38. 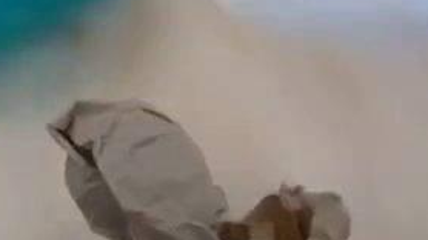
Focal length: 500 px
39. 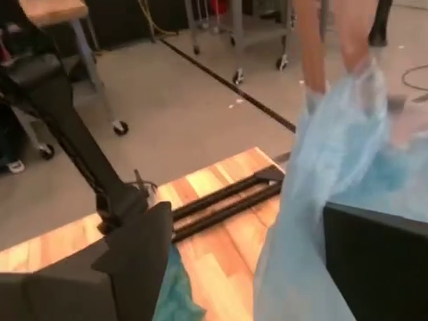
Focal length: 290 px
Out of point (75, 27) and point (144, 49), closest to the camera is point (75, 27).
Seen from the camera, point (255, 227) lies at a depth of 24.4in.
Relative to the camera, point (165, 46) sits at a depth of 161.6in.
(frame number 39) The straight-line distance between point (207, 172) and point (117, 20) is 156.3in.
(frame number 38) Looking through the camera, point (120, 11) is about 5.9in away.
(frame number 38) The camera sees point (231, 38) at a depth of 5.7in.
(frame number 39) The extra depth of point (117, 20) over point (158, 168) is 76.8in.
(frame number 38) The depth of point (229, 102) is 5.5in.
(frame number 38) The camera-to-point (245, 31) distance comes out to 5.7in.
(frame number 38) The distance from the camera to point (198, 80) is 5.6in.
